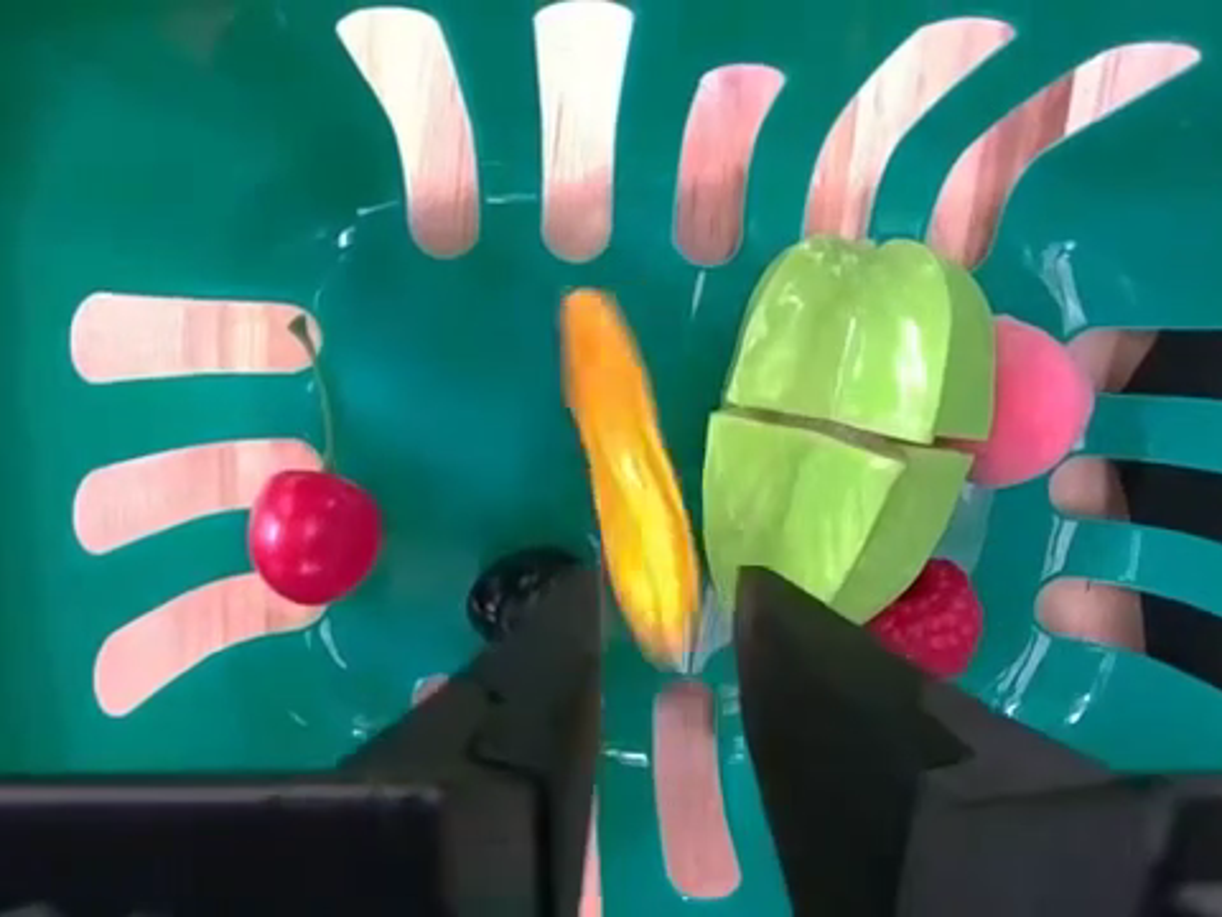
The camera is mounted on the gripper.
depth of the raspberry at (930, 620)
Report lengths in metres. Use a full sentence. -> From where the picture was taken, the raspberry at (930, 620) is about 0.160 metres away.
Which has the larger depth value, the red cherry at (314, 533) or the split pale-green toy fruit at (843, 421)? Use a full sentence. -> Between the red cherry at (314, 533) and the split pale-green toy fruit at (843, 421), the one lying at greater depth is the red cherry.
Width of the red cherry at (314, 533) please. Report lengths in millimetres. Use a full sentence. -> The real width of the red cherry at (314, 533) is roughly 25 millimetres.
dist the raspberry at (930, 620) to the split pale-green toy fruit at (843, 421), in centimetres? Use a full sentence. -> In the real scene, the raspberry at (930, 620) and the split pale-green toy fruit at (843, 421) are separated by 5.3 centimetres, point to point.
